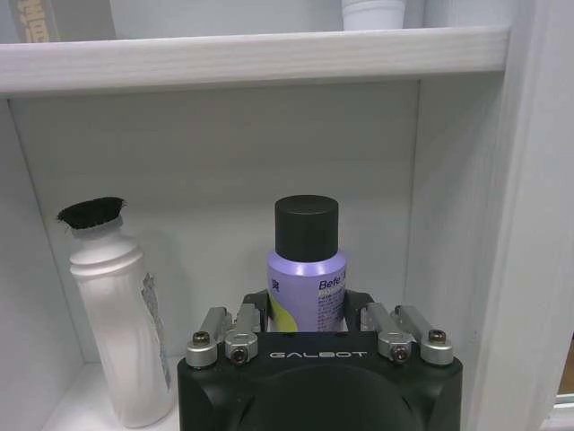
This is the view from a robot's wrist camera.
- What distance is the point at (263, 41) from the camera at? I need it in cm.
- approximately 14.4 centimetres
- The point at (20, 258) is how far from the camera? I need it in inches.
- approximately 8.6 inches
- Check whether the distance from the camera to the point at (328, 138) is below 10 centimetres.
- no
